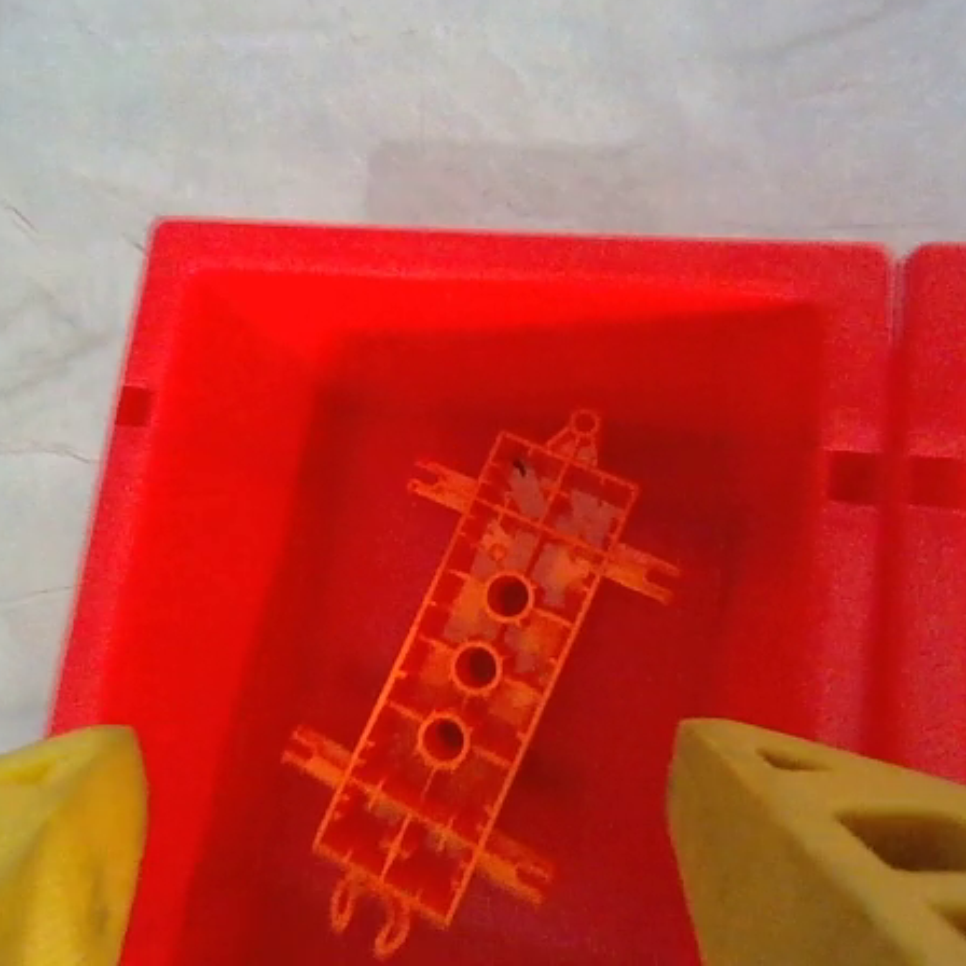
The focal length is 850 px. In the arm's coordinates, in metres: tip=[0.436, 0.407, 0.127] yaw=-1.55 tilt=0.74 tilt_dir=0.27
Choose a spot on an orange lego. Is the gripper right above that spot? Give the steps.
Orange lego: pixel (488, 675)
Where the gripper would land: (495, 724)
Offset right in the picture ≈ -0.001 m
Offset up in the picture ≈ 0.010 m
Picture right, in the arm's axes = (cos(yaw), sin(yaw)) = (cos(-1.55), sin(-1.55)) = (0.021, -1.000)
Picture up, in the arm's axes = (-sin(yaw), cos(yaw)) = (1.000, 0.021)
Move = offset right × picture right + offset up × picture up = -0.001 × (0.021, -1.000) + 0.010 × (1.000, 0.021) = (0.010, 0.001) m
Goal = tip + move = (0.436, 0.407) + (0.010, 0.001) = (0.446, 0.408) m
Length of the move = √(0.010² + 0.001²) = 0.010 m
Lined up (within 0.02 m)? 0.010 < 0.02, so yes
